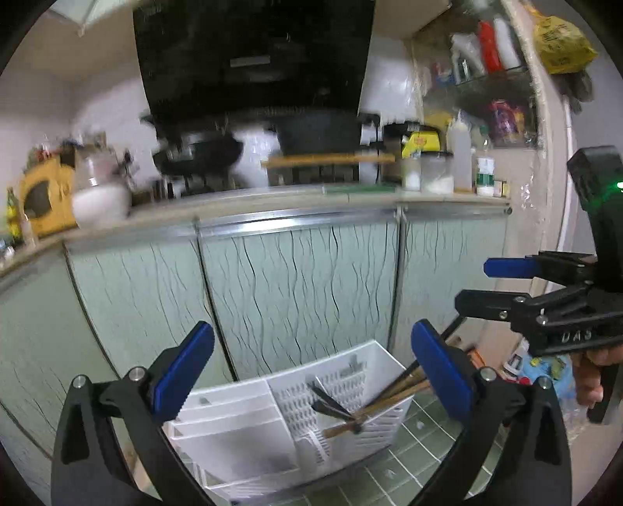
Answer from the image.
From where this photo was taken, how far away is the spot at (127, 118) (millimetres)? Roughly is fine. Reply in plain English.
It's 763 mm away.

the depth at the spot at (258, 401) (millimetres)? Roughly is fine. Reply in plain English.
190 mm, roughly.

How much distance lies between the spot at (276, 202) and the spot at (250, 343), point to point (millimetres)? Roughly is fine. Reply in plain English.
Looks like 353 mm.

From where this photo was taken, how far away is the spot at (175, 218) (millimetres)? Roughly is fine. Reply in plain English.
About 446 mm from the camera.

Depth reading at the spot at (250, 343) (millimetres)? Roughly is fine. Reply in plain English.
It's roughly 567 mm from the lens.

So which is further, the spot at (399, 423) or the spot at (311, 216)? Reply in plain English.
My answer is the spot at (311, 216).

